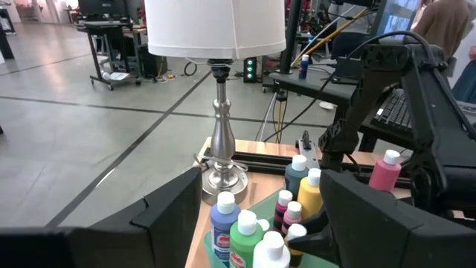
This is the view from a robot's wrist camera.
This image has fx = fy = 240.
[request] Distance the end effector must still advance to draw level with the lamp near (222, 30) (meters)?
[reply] 0.28
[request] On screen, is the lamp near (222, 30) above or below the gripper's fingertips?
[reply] above
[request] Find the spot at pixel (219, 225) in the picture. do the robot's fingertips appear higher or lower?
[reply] higher
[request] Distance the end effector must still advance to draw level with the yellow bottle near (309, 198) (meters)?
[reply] 0.29
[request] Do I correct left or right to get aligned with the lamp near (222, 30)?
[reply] left
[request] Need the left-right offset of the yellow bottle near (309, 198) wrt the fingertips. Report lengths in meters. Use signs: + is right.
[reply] 0.12
